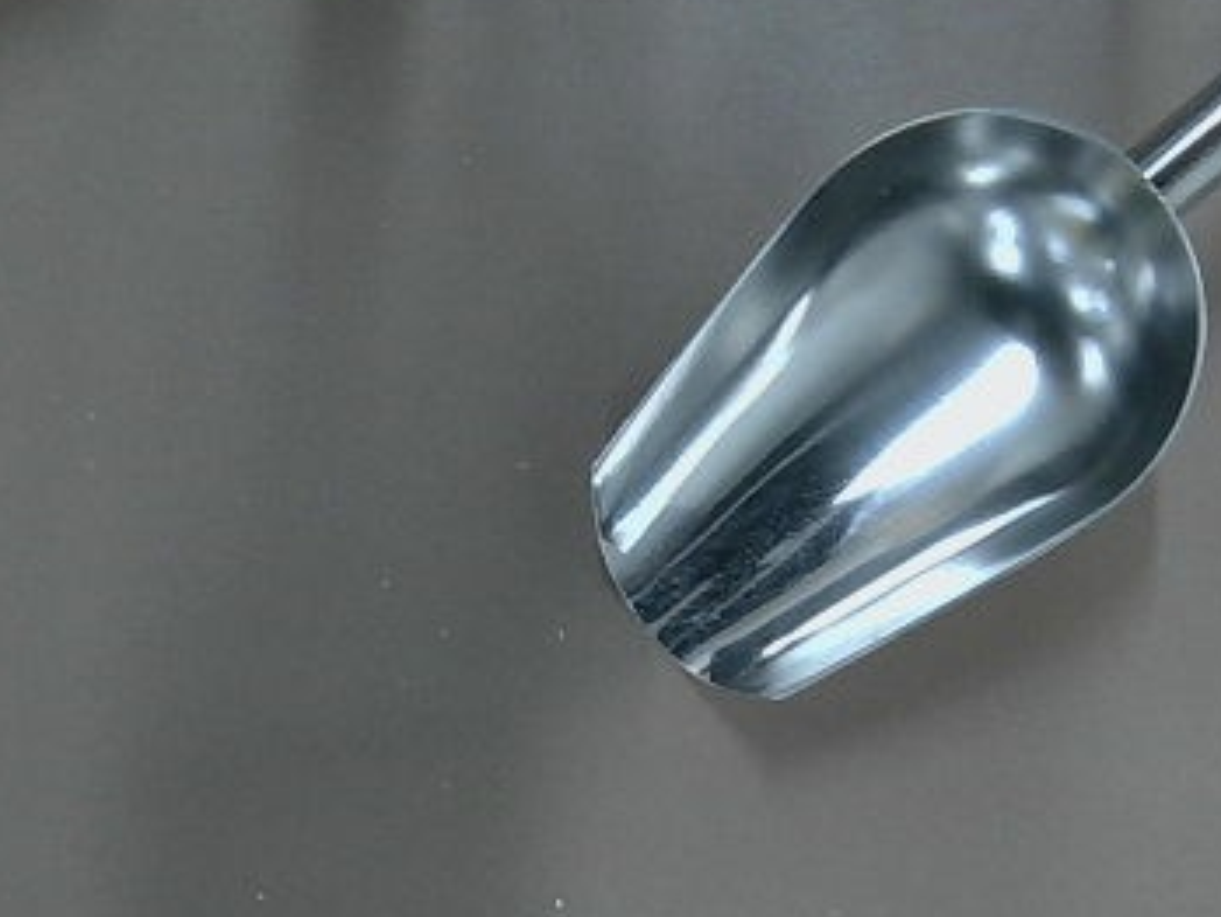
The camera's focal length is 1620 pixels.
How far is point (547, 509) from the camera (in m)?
0.387
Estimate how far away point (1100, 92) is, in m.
0.395
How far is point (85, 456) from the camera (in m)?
0.389
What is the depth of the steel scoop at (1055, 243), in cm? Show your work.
Physical span: about 8.2 cm
Opposite edges: (975, 109), (1170, 433)
Span in pixels = sqrt((1170 - 975)^2 + (433 - 109)^2) = 378 px
Distance from the camera = focal length * physical span / span in pixels = 1620 * 8.2 / 378 = 35.1 cm
